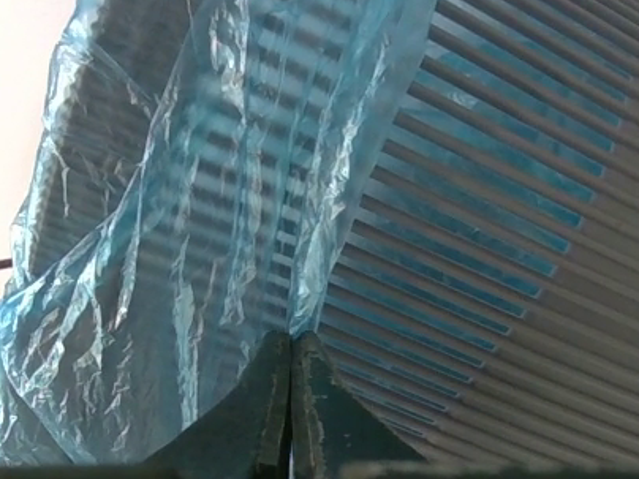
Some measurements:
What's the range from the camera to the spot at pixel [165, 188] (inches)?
5.2
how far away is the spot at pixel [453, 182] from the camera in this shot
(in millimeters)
140
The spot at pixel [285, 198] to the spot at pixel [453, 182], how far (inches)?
1.4
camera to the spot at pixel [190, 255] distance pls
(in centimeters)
13.3
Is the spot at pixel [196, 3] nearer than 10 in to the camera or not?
yes
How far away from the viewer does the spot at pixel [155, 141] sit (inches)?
5.1
